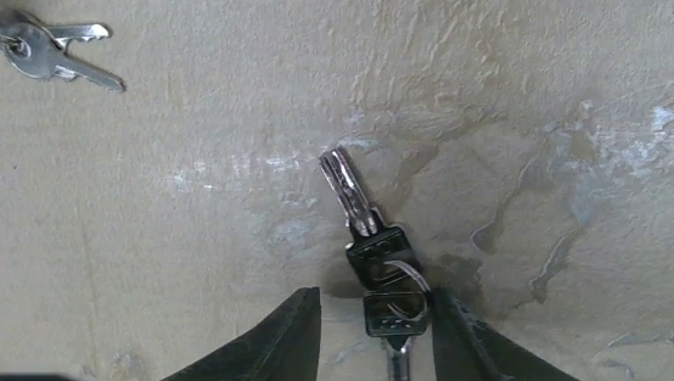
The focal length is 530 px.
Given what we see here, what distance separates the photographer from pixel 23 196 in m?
0.171

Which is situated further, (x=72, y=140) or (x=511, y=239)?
(x=72, y=140)

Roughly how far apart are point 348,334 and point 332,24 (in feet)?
0.297

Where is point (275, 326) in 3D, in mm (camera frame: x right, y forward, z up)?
(-12, 109, -28)

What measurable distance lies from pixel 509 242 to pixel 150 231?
0.346ft

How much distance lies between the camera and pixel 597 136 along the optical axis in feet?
0.391

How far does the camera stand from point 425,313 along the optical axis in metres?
0.147

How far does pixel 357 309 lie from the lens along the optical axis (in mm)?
157

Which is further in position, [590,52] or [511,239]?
[511,239]

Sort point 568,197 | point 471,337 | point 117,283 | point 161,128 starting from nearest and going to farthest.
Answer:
point 471,337 → point 568,197 → point 161,128 → point 117,283

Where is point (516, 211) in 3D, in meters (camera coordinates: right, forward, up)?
(0.046, 0.132, -0.005)

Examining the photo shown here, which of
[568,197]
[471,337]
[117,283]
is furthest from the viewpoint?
[117,283]

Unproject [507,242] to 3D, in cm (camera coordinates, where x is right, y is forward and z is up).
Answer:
(4.5, 13.6, -1.4)

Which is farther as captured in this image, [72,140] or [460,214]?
[72,140]

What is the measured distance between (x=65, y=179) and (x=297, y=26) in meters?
0.088

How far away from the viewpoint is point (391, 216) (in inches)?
5.57

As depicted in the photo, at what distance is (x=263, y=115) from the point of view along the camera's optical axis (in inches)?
5.47

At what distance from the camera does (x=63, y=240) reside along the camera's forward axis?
175 mm

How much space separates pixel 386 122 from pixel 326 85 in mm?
17

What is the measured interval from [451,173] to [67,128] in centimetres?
10.9

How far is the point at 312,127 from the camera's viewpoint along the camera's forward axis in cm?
13.7

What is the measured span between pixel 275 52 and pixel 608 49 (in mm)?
77

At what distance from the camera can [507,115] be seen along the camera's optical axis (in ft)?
0.403
